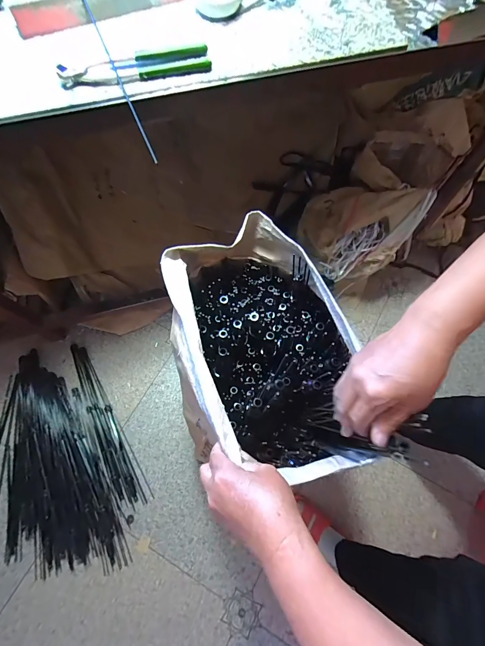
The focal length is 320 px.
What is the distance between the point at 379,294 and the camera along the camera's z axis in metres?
1.17

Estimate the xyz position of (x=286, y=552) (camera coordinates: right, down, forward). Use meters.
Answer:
(0.034, 0.180, 0.249)

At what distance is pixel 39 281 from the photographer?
1.02 meters

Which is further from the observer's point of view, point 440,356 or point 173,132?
point 173,132

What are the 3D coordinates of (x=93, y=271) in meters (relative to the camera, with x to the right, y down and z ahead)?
(-0.503, -0.174, 1.070)

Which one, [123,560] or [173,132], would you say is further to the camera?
[173,132]

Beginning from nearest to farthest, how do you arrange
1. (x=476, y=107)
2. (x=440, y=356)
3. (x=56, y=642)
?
(x=440, y=356), (x=56, y=642), (x=476, y=107)

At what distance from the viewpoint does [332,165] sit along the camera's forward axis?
1098 mm

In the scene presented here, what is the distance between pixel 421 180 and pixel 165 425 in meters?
1.12

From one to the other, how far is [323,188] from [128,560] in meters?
1.32

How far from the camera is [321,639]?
0.22 metres

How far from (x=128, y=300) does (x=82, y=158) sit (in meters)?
0.47

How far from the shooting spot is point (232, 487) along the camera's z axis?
289mm

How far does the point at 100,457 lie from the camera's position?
987mm

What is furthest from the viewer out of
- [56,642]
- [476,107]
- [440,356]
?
[476,107]

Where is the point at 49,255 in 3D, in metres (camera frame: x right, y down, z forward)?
(-0.596, -0.209, 0.980)

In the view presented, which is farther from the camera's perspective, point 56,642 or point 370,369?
point 56,642

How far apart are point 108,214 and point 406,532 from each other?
4.613 feet

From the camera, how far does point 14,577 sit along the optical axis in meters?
0.90

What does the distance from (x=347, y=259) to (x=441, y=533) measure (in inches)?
33.67

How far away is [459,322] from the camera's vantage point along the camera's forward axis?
0.905 ft

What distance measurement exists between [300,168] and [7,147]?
899mm

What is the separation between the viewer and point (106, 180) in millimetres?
1080
